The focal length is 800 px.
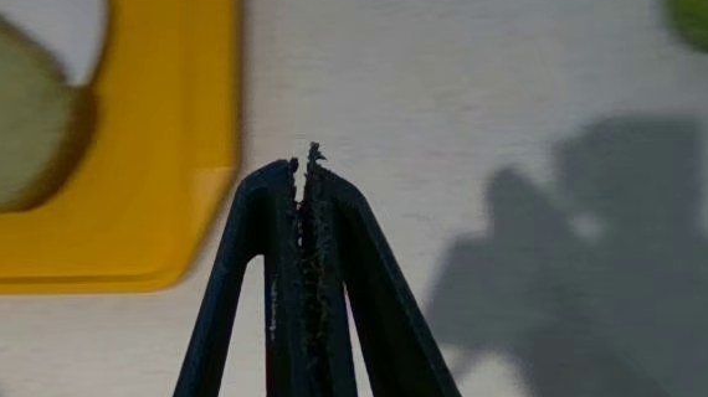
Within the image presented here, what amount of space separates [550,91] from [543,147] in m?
0.031

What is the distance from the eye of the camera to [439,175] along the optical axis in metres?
0.460

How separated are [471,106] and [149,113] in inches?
7.45

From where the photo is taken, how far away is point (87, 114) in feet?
1.612

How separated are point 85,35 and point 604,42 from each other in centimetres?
29.8

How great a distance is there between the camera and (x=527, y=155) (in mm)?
457

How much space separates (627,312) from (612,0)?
16.8 centimetres

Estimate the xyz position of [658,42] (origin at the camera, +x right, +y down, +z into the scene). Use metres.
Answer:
(0.158, -0.082, 0.463)

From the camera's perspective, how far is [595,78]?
0.462 meters

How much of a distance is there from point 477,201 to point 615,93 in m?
0.091

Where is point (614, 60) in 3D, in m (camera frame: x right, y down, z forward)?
(0.135, -0.073, 0.463)

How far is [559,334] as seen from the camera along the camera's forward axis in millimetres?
436

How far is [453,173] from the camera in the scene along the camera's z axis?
45.9cm

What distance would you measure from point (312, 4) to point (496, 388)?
0.798ft

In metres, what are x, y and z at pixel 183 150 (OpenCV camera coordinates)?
(-0.103, -0.029, 0.480)

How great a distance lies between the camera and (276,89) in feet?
1.581

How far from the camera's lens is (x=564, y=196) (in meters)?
0.450

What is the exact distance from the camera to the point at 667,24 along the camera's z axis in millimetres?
464
